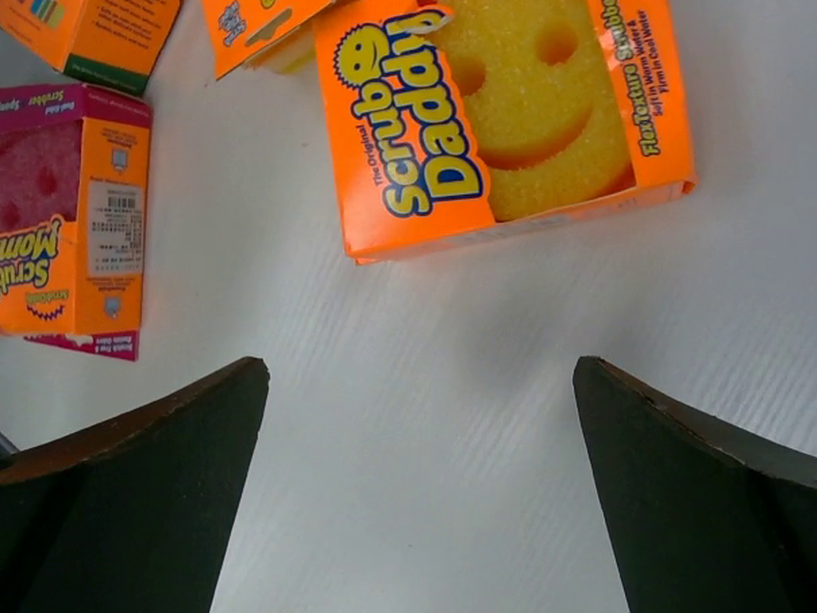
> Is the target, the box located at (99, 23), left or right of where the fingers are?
left
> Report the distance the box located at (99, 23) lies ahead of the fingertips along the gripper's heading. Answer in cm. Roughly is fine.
20 cm
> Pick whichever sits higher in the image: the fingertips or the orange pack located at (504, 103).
the orange pack located at (504, 103)
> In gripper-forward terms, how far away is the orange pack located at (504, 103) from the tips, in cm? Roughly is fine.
10 cm
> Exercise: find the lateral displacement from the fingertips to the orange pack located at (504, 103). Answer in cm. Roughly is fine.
3 cm to the right
